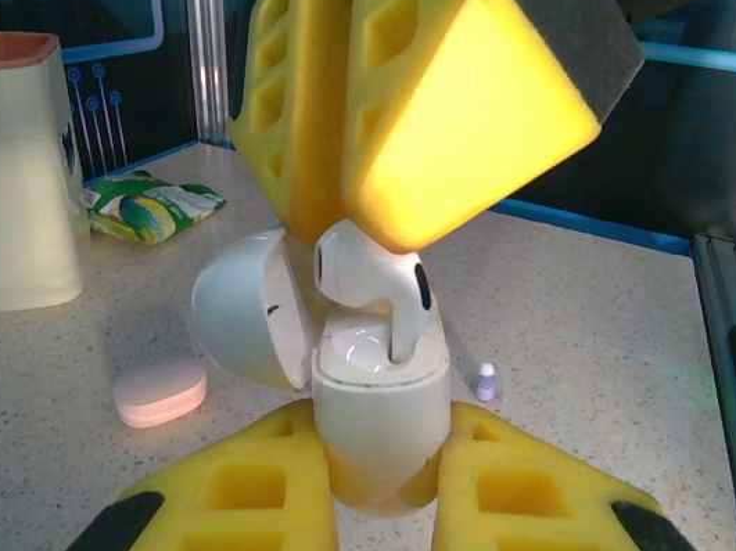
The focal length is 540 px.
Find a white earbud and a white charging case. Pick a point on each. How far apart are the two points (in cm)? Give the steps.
White earbud: pixel (376, 273), depth ~ 7.6 cm
White charging case: pixel (376, 424), depth ~ 7.0 cm
Offset across the image ~ 1.9 cm
Depth offset = 7.6 - 7.0 = 0.6 cm
Straight-line distance = sqrt(offset across the image**2 + depth offset**2) = sqrt(1.9**2 + 0.6**2) = 2.0 cm
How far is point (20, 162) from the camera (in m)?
0.392
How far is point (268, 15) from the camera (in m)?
0.110
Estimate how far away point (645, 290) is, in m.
0.545
